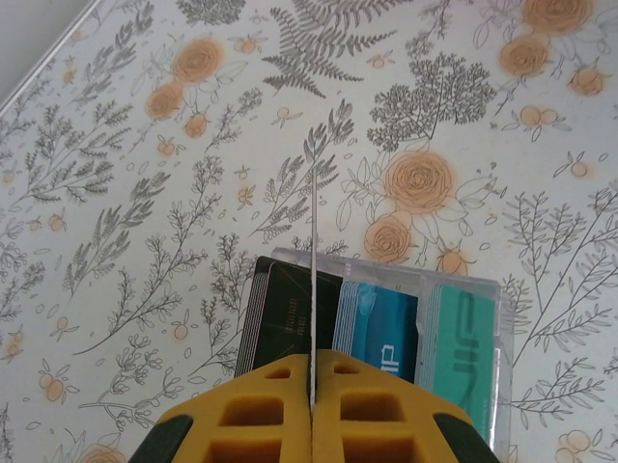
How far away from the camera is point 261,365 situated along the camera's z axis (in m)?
0.153

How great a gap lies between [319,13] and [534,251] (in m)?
0.221

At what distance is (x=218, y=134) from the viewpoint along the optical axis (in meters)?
0.271

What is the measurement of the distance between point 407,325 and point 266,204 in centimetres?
12.0

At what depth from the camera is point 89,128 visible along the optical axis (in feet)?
0.979

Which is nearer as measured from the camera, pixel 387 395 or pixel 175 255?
pixel 387 395

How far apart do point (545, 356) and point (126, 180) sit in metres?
0.287

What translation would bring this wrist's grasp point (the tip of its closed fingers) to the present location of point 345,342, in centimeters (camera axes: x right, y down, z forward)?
(1.5, 1.1, 6.4)

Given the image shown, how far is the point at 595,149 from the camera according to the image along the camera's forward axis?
21.5 cm

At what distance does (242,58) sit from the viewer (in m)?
0.285

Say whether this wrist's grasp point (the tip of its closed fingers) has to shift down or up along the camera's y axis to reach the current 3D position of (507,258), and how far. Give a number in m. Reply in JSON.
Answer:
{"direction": "up", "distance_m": 0.020}

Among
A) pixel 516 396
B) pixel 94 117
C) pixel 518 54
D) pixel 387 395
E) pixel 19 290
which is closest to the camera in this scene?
pixel 387 395

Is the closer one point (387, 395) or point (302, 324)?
point (387, 395)

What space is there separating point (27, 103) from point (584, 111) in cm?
41.6

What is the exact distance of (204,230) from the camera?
0.254 m

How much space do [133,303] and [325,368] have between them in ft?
0.679

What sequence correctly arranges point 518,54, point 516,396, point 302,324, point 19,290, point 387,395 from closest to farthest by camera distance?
point 387,395, point 302,324, point 516,396, point 518,54, point 19,290

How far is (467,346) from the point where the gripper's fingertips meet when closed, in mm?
107

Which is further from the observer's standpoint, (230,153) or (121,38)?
(121,38)

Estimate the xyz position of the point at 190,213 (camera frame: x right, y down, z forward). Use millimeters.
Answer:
(-78, -12, 259)

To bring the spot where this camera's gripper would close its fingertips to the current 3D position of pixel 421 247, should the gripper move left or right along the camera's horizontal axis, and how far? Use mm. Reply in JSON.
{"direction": "right", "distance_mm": 66}

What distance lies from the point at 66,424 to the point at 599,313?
12.42 inches

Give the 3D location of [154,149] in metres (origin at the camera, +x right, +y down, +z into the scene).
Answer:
(-0.111, -0.060, 0.279)

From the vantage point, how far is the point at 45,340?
0.256 m

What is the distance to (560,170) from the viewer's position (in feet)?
0.710

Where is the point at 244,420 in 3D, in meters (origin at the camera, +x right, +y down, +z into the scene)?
(-0.011, 0.036, 0.071)

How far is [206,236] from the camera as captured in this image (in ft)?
0.826
